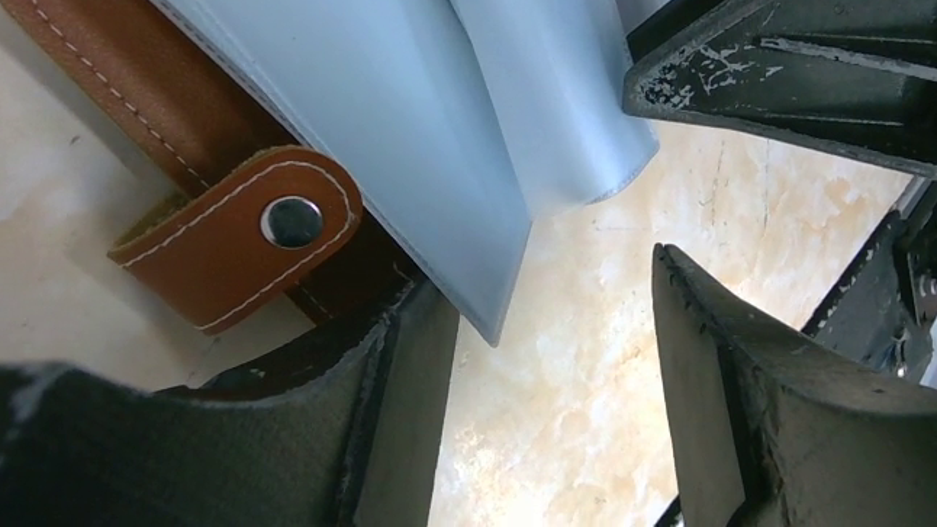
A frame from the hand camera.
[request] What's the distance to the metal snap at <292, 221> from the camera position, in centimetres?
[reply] 10.9
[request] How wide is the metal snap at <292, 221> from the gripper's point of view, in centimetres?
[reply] 1.0
